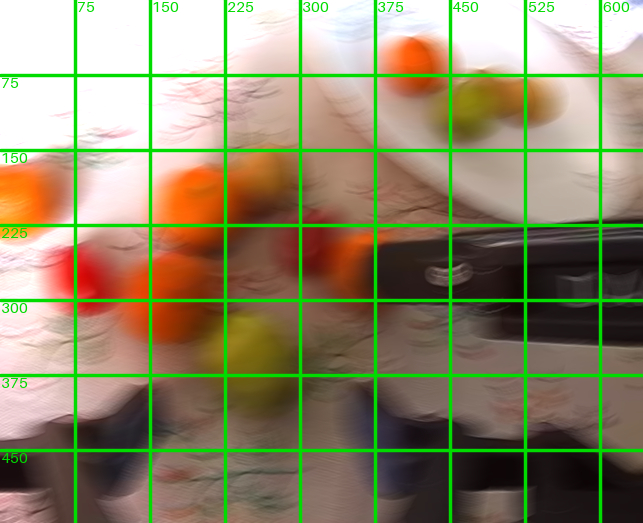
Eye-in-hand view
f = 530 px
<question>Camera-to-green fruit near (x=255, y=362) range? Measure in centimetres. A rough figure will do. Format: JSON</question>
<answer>{"estimate_cm": 16}</answer>
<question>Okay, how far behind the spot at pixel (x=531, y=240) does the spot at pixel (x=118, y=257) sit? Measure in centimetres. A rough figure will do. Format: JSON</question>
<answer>{"estimate_cm": 9}</answer>
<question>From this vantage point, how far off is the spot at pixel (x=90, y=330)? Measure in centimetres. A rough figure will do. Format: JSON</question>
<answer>{"estimate_cm": 17}</answer>
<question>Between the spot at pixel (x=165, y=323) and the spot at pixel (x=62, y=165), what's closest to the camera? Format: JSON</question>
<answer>{"estimate": "spot at pixel (x=165, y=323)"}</answer>
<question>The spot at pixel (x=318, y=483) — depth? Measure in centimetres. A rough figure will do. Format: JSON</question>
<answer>{"estimate_cm": 16}</answer>
